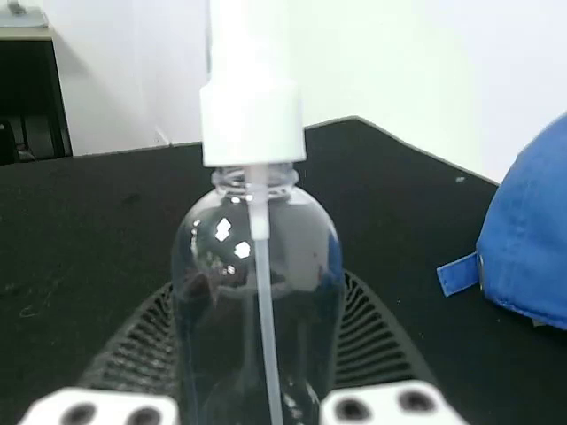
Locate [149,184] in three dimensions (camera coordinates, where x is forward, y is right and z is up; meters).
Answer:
(0.313, -0.100, 0.019)

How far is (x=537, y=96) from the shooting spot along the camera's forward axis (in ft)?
1.22

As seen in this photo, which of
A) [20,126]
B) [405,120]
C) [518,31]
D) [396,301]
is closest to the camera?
[396,301]

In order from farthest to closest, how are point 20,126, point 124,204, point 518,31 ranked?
point 20,126, point 518,31, point 124,204

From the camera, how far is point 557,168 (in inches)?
8.01

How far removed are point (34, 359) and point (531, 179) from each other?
25.5 cm

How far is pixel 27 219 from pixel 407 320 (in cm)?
23.9

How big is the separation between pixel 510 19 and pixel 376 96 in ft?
0.60

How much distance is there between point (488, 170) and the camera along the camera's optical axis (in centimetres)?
43.3

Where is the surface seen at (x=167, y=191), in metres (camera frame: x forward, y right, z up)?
(0.307, -0.084, 0.013)

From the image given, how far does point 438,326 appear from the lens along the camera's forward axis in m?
0.20

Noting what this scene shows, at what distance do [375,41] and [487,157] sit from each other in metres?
0.20

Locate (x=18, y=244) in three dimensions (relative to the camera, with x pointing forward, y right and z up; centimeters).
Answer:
(23.6, -15.2, -2.1)

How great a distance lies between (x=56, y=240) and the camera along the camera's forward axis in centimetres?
24.5

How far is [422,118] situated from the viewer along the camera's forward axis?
0.48m

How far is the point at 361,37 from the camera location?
523mm

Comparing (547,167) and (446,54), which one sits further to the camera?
(446,54)

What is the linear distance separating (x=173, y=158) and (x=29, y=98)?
1.46 meters

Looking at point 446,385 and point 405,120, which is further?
point 405,120

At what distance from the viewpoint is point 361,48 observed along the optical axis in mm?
529

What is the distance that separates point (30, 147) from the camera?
157.4 centimetres

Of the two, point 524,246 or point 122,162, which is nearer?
point 524,246

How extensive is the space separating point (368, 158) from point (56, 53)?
1.56 m
